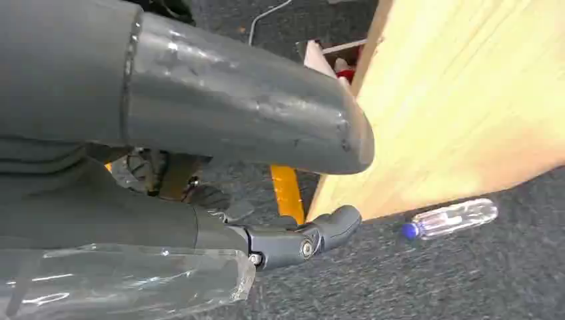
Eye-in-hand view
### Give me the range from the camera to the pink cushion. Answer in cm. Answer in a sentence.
I can't spot any pink cushion.

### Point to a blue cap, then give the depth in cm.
(410, 231), 68.6 cm

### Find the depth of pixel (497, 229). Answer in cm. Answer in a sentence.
The distance between the camera and pixel (497, 229) comes out to 75.6 cm.

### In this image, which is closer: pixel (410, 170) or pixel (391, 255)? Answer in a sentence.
The nearer to the camera, of pixel (410, 170) and pixel (391, 255), is pixel (410, 170).

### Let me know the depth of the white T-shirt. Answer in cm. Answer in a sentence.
I can't find the white T-shirt in this picture.

